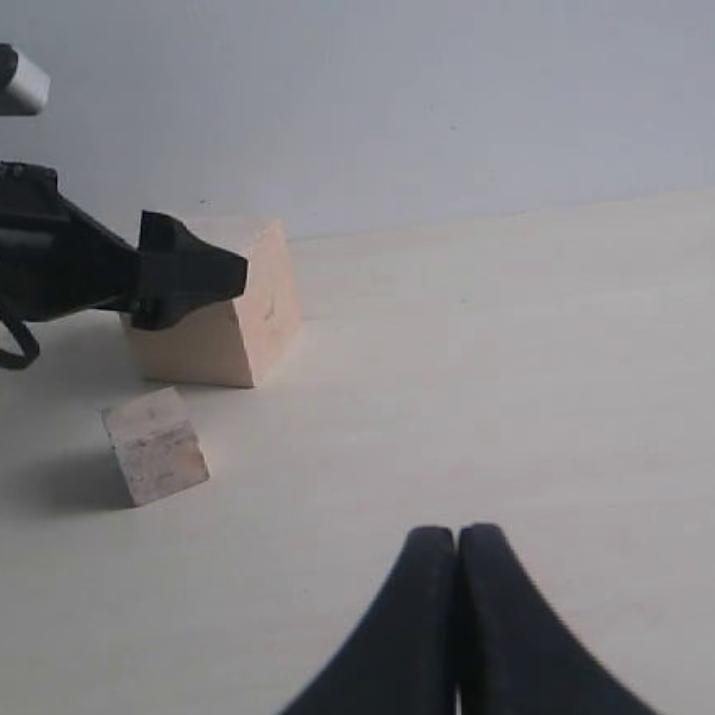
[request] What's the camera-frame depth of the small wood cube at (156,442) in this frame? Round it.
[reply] The depth is 39 cm.
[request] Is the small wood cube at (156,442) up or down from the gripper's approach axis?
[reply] Shift down.
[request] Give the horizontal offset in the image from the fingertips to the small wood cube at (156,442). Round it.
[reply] My estimate is 14 cm left.
